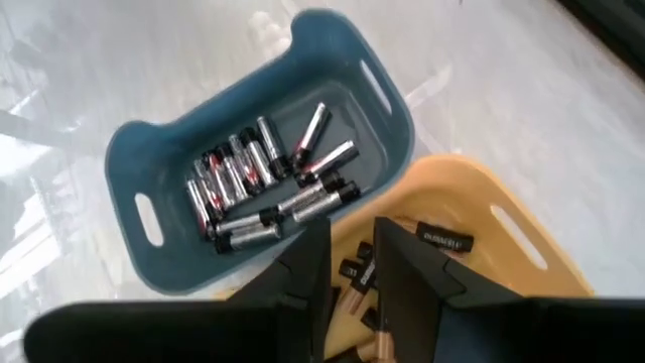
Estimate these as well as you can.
**What is the Euclidean distance from the gripper fingertips to the batteries @ [264, 180]?
(1) 37.8cm
(2) 6.2cm
(3) 20.7cm
(4) 11.3cm**
(4)

